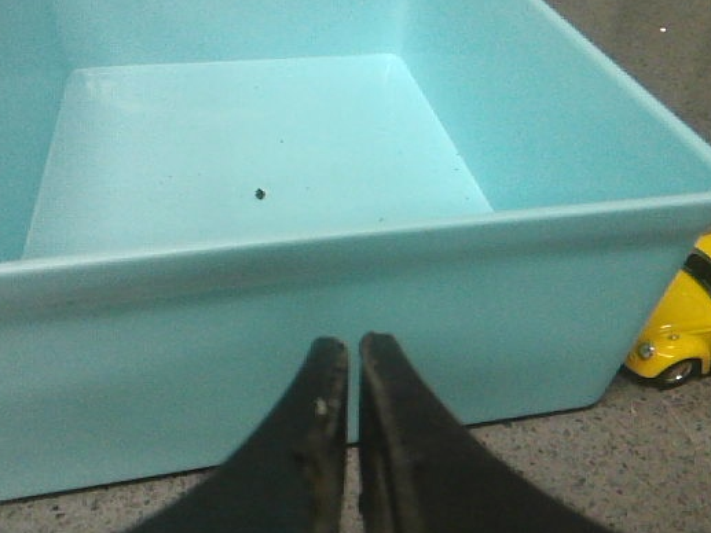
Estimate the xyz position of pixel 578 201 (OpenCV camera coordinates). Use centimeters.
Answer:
(8.4, -2.5, 25.5)

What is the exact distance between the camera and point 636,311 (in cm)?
20.8

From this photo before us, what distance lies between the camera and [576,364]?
0.225 meters

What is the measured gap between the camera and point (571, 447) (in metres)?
0.241

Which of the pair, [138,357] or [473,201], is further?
[473,201]

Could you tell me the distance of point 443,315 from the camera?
0.628 ft

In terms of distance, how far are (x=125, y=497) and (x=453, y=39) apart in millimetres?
266

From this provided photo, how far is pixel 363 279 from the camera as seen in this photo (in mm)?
174

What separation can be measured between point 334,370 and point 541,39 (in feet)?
0.705

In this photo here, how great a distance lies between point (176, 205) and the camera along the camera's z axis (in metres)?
0.321

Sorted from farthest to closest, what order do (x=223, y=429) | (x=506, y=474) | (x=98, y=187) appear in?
(x=98, y=187)
(x=223, y=429)
(x=506, y=474)

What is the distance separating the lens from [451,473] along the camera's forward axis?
7.1cm

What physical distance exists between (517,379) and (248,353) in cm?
9.2

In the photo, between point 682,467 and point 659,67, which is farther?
point 659,67

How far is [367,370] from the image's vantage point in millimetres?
98

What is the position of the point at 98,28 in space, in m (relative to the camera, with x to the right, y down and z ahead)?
(-0.156, -0.144, 0.404)

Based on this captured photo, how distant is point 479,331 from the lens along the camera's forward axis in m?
0.201

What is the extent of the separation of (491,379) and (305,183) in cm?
15.8

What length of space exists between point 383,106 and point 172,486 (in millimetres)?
251

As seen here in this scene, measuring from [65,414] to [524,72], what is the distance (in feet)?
0.708

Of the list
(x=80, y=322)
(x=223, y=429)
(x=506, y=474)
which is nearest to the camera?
(x=506, y=474)

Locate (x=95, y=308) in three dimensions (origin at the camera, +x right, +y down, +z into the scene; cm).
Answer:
(-6.1, 1.0, 16.1)

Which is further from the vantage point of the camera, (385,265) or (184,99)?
(184,99)
